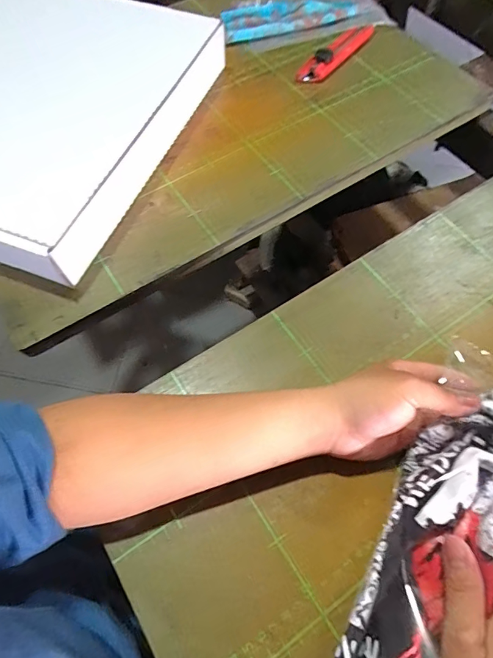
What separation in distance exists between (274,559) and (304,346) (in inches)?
6.40

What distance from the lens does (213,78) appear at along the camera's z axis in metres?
0.517

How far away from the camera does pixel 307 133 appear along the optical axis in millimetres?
487

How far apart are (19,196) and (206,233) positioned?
468 mm

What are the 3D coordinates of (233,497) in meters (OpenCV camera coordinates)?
(-0.009, 0.122, 0.295)

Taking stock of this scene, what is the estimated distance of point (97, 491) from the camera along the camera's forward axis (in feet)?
0.806

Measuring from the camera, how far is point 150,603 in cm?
26.9

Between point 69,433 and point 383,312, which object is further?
point 383,312

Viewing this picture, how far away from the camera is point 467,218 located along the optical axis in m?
0.419

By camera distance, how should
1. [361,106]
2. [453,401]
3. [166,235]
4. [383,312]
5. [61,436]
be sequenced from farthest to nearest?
[361,106] → [166,235] → [383,312] → [453,401] → [61,436]

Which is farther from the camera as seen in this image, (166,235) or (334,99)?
(334,99)

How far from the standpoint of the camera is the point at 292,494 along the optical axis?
29.6 centimetres

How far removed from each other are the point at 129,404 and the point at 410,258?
11.49 inches

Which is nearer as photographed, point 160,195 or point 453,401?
point 453,401

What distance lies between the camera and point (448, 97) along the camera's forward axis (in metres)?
0.512

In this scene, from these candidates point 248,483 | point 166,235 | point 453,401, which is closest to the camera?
point 453,401

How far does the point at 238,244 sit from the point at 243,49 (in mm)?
325

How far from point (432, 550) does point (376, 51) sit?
59.2cm

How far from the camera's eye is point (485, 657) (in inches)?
8.30

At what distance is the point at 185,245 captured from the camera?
406 mm

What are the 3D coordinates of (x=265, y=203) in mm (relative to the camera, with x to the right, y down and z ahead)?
(19, -131, 427)

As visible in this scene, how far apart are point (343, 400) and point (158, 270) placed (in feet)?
0.711

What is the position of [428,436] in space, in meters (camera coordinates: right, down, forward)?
(0.129, 0.076, 0.290)
